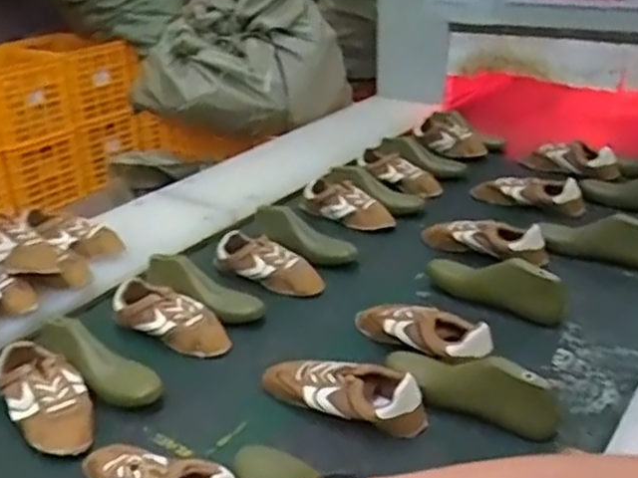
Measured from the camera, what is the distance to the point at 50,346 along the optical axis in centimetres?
108.4

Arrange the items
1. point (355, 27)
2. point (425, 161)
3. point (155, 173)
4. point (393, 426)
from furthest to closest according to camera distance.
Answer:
1. point (355, 27)
2. point (155, 173)
3. point (425, 161)
4. point (393, 426)

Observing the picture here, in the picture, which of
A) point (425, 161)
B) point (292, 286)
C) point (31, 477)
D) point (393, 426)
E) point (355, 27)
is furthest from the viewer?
point (355, 27)

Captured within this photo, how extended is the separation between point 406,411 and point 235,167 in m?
1.176

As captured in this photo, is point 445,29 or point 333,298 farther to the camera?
point 445,29

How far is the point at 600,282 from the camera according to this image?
1.347 m

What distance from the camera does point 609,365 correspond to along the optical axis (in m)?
1.108

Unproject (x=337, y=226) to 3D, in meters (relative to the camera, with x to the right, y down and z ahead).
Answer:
(0.040, -0.027, 1.563)

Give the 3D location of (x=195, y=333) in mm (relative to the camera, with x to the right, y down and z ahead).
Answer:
(-198, 151, 1143)

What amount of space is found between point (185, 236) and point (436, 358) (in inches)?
26.98

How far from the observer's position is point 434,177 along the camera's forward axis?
1796 millimetres

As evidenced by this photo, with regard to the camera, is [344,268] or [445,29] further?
[445,29]

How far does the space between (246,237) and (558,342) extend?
0.614 metres

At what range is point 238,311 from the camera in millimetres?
1231

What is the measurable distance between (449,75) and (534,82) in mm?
272

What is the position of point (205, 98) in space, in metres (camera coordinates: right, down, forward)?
(-0.321, -0.400, 2.014)

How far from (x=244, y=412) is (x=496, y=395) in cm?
34.8

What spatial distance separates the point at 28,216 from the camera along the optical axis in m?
1.407

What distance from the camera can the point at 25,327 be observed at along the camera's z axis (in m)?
1.126

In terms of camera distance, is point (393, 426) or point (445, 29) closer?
point (393, 426)

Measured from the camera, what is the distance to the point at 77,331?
3.495ft

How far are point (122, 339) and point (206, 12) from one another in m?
1.242

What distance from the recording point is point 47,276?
120.3 centimetres
